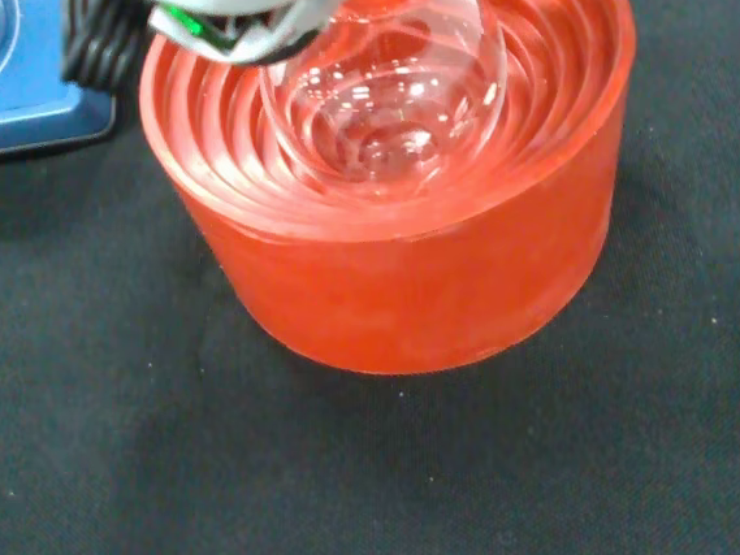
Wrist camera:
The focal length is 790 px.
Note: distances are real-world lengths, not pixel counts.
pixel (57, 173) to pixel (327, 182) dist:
9.4 centimetres
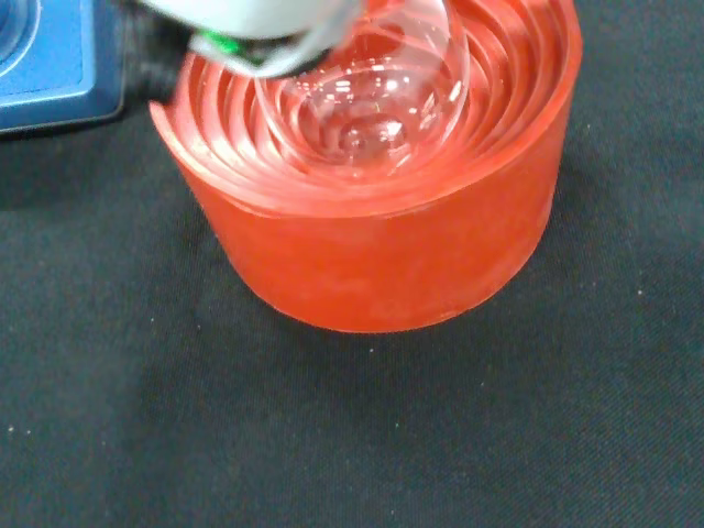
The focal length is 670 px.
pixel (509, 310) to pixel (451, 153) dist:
4.1 centimetres
